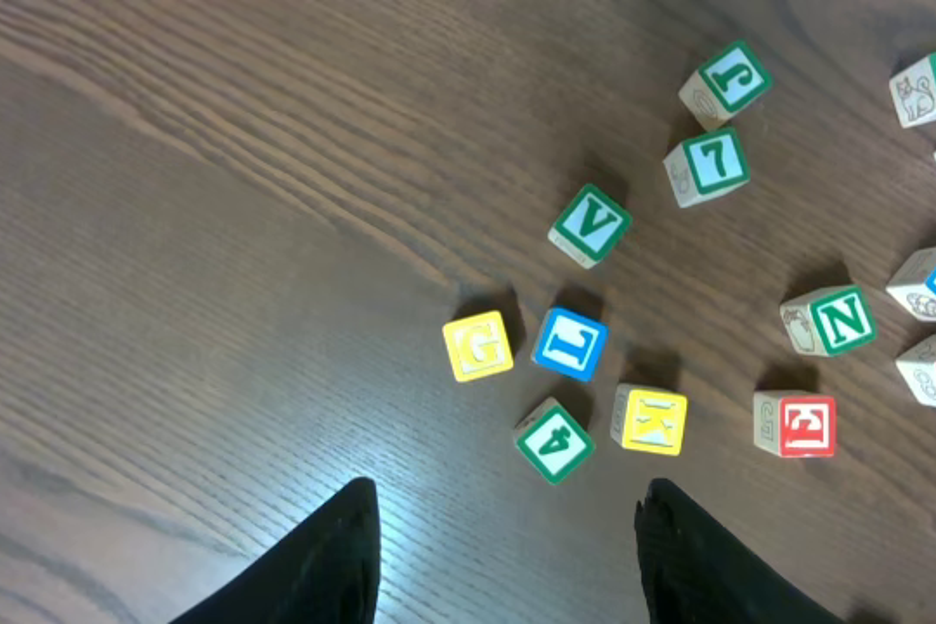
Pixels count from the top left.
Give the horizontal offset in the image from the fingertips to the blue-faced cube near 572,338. Probably 3.4 centimetres right.
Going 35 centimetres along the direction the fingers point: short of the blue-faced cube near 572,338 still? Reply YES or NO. NO
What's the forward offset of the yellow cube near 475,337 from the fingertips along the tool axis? Roughly 17.8 centimetres ahead of the tips.
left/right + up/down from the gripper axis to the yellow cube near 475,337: It's 1.4 centimetres left and 6.3 centimetres down in the gripper's frame.
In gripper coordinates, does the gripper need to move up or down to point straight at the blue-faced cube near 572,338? Go down.
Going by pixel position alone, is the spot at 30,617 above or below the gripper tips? In the photo, the spot at 30,617 is below the gripper tips.
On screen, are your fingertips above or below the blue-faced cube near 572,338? The fingertips appear below the blue-faced cube near 572,338 in the image.
